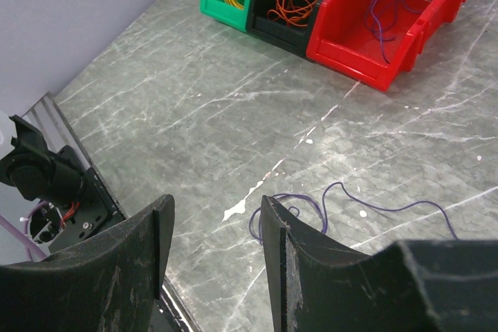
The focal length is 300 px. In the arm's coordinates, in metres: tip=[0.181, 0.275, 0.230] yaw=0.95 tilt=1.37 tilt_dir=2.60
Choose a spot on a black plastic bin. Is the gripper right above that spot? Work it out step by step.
Black plastic bin: at (287, 37)
Where the gripper would land: (294, 268)
Offset right in the image ≈ 0.027 m, ignoring height (the point only appears left of the landing spot because of the viewpoint)
Offset up in the image ≈ 0.317 m
Image right, in the arm's axes = (cos(yaw), sin(yaw)) = (cos(0.95), sin(0.95)) = (0.582, 0.813)
Image up, in the arm's axes = (-sin(yaw), cos(yaw)) = (-0.813, 0.582)
Move = offset right * image right + offset up * image up = 0.027 * (0.582, 0.813) + 0.317 * (-0.813, 0.582) = (-0.242, 0.206) m
New position = tip + move = (0.181, 0.275) + (-0.242, 0.206) = (-0.061, 0.481) m
Length of the move = sqrt((-0.242)^2 + 0.206^2) = 0.318 m
Lined up (within 0.02 m)? 0.318 >= 0.02, so no
